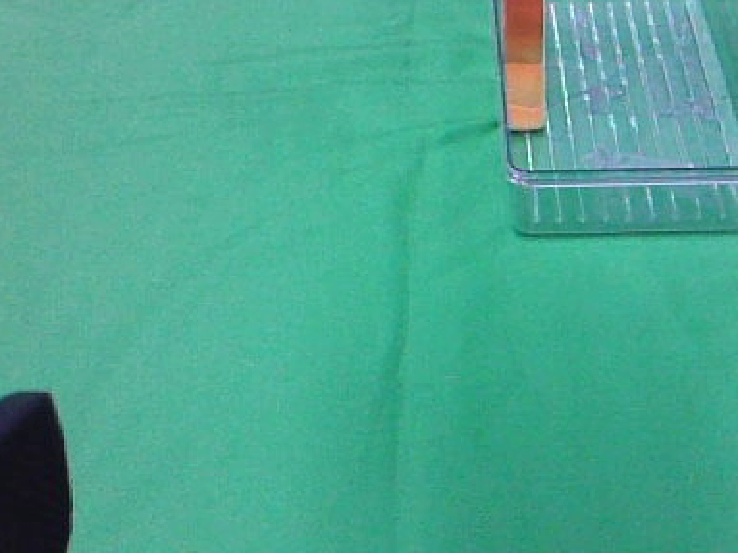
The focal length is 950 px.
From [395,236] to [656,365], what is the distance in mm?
133

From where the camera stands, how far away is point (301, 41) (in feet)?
1.758

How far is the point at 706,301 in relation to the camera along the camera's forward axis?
416 mm

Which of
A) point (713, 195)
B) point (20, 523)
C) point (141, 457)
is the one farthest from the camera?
point (713, 195)

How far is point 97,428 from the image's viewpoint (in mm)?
407

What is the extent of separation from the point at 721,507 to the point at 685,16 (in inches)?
11.39

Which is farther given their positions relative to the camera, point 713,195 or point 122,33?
point 122,33

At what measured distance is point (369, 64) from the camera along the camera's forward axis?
0.521 metres

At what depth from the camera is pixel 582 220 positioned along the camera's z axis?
0.437 metres

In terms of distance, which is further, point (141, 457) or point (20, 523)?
point (141, 457)

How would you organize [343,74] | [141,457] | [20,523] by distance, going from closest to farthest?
[20,523], [141,457], [343,74]

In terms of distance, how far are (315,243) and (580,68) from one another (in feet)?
0.593

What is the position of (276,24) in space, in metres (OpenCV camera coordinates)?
(-0.054, -0.146, 0.546)

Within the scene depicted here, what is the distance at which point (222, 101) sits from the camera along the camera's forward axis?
51.3 centimetres

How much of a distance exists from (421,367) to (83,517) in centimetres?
14.3

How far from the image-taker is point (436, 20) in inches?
21.22

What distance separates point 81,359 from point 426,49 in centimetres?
24.5

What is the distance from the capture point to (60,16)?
1.848 ft

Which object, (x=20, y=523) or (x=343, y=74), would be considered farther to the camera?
(x=343, y=74)

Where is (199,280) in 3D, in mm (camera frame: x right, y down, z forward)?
(-77, 1, 445)

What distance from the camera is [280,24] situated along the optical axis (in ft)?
1.792

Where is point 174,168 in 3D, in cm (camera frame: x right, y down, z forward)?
(-9.8, -5.5, 48.7)

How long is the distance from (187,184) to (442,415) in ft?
0.589
